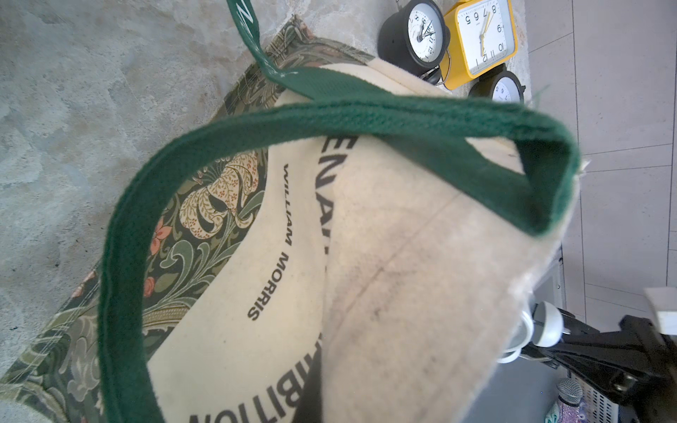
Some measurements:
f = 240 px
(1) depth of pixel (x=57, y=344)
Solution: 21.5cm
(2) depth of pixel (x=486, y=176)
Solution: 5.9cm
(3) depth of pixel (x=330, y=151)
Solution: 7.8cm
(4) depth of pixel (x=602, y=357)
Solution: 29.4cm
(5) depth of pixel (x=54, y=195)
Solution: 20.8cm
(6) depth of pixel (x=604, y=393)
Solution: 28.8cm
